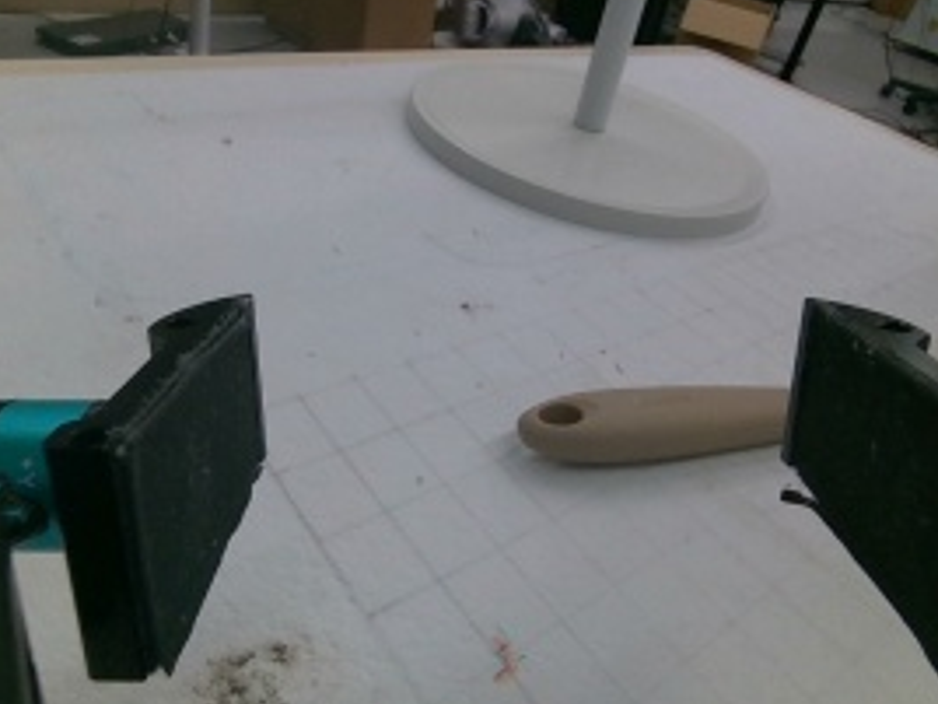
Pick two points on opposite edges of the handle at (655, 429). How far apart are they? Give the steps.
Physical span ≈ 2.1 cm
Edge pixels: (653, 391), (657, 461)
Span in the image = √((657 - 653)² + (461 - 391)²) = 70 px
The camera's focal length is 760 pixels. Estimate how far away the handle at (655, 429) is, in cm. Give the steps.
Depth = focal length · physical span / span in the image = 760 · 2.1 / 70 = 22.8 cm
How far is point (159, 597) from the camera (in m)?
0.07
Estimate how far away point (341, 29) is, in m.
2.32
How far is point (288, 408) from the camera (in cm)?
22.2
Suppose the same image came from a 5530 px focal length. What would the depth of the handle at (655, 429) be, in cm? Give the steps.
Depth = focal length · physical span / span in the image = 5530 · 2.1 / 70 = 165.9 cm
